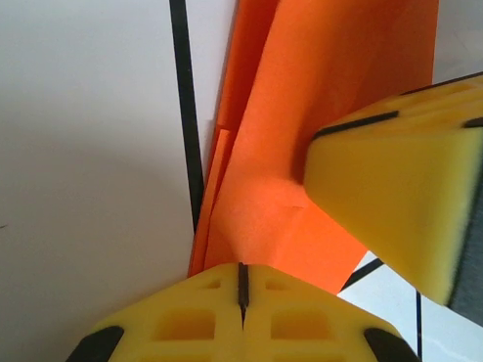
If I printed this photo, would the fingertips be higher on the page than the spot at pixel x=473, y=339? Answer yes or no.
Yes

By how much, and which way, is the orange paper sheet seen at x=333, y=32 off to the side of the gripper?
0.9 inches to the right

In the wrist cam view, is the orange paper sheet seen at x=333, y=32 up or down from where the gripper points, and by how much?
2.1 inches up

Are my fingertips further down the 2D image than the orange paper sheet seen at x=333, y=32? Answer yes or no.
Yes

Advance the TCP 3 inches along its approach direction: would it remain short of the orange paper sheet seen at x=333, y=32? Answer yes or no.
No

